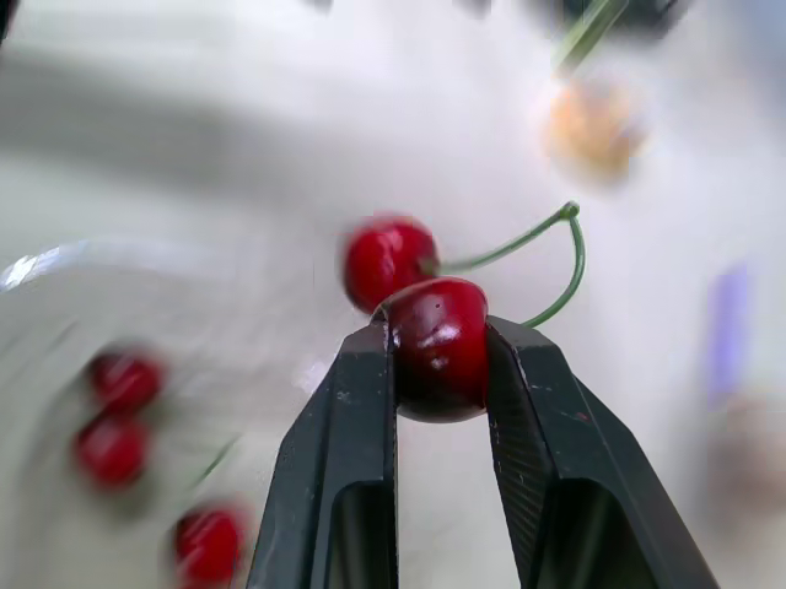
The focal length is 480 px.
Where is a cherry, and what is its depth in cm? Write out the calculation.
Pixel: (386, 250)
Opposite edges: (344, 282), (428, 231)
Size in pixels = sqrt((428 - 344)^2 + (282 - 231)^2) = 98 px
Real size ≈ 2.4 cm
Depth = focal length * real size / size in pixels = 480 * 2.4 / 98 = 11.8 cm
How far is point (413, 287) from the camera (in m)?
0.097
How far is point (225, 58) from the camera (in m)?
0.325
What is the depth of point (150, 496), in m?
0.203
